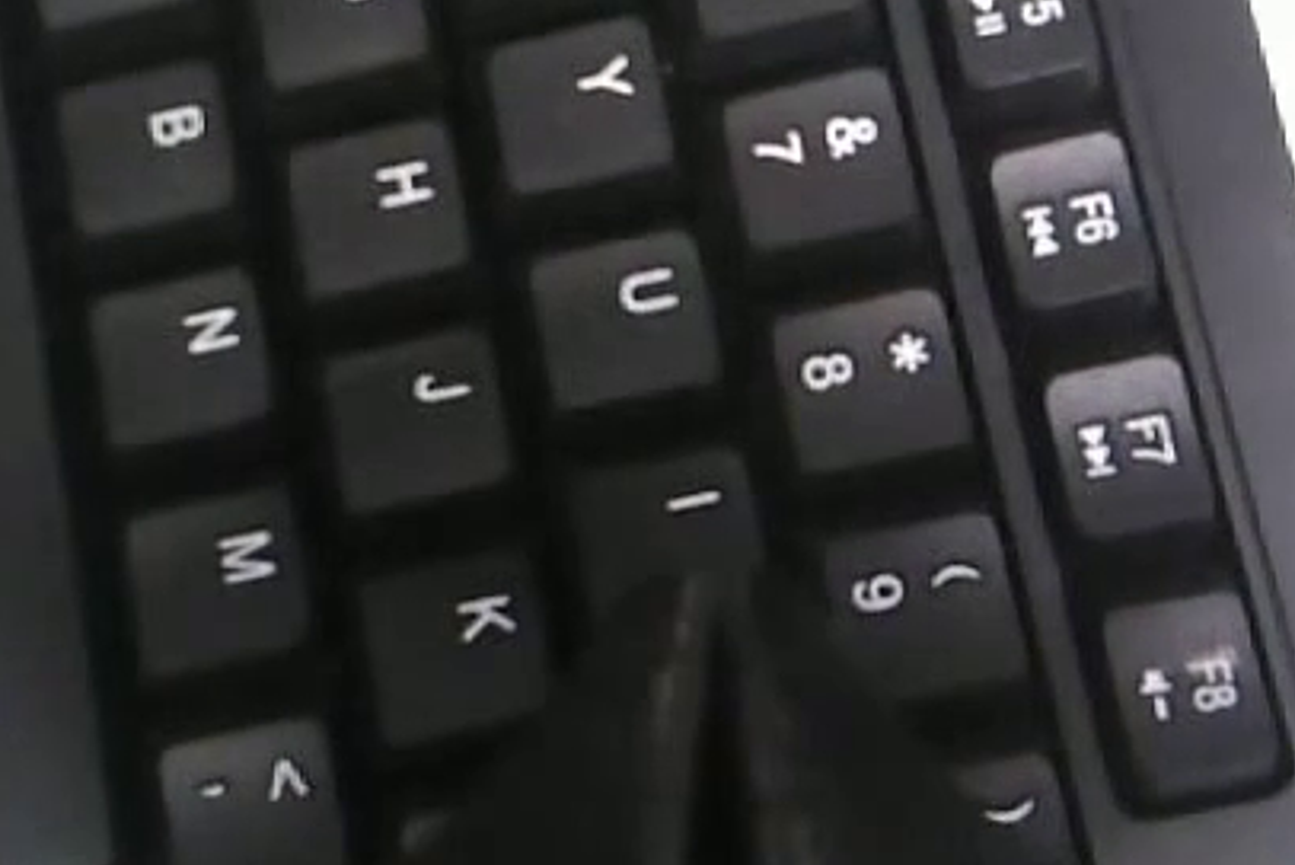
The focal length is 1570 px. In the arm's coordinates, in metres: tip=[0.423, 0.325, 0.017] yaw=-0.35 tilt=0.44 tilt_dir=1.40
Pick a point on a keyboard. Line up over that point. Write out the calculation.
Keyboard: pixel (403, 138)
Spot straight below the gripper: (722, 747)
Gap right in the image ~ -0.028 m
Gap up in the image ~ 0.051 m
Image right, in the arm's axes = (cos(yaw), sin(yaw)) = (cos(-0.35), sin(-0.35)) = (0.939, -0.343)
Image up, in the arm's axes = (-sin(yaw), cos(yaw)) = (0.343, 0.939)
Move = gap right * image right + gap up * image up = -0.028 * (0.939, -0.343) + 0.051 * (0.343, 0.939) = (-0.009, 0.057) m
Goal = tip + move = (0.423, 0.325) + (-0.009, 0.057) = (0.414, 0.382) m
Length of the move = sqrt((-0.009)**2 + 0.057**2) = 0.058 m
Lined up before moving (within 0.02 m)? 0.058 >= 0.02, so no
